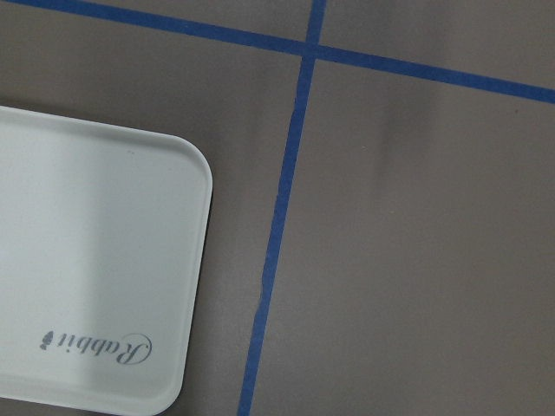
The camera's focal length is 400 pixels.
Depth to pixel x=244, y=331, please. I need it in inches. 12.8 inches from the camera.
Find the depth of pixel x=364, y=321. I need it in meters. 0.325 meters, roughly.
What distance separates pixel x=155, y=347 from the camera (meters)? About 0.322 meters.
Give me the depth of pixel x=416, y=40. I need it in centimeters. I'd say 29.9 centimeters.
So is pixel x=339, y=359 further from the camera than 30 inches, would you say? no
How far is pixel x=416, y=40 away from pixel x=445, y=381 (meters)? approx 0.275 meters
